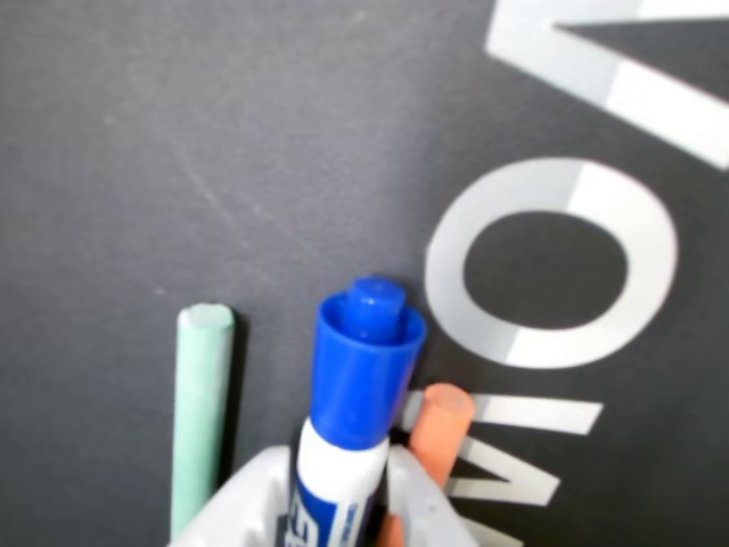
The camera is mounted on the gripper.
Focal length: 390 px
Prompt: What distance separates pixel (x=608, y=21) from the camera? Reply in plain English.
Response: Looking through the camera, pixel (x=608, y=21) is about 0.053 m away.

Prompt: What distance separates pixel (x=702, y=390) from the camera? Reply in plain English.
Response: Looking through the camera, pixel (x=702, y=390) is about 0.072 m away.

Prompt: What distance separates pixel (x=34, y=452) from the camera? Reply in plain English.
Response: Looking through the camera, pixel (x=34, y=452) is about 0.103 m away.

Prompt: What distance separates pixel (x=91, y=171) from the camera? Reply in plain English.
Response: Looking through the camera, pixel (x=91, y=171) is about 0.071 m away.

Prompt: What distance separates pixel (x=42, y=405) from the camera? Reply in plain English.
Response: Looking through the camera, pixel (x=42, y=405) is about 0.096 m away.

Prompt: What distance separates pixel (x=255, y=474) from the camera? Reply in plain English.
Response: Looking through the camera, pixel (x=255, y=474) is about 0.074 m away.

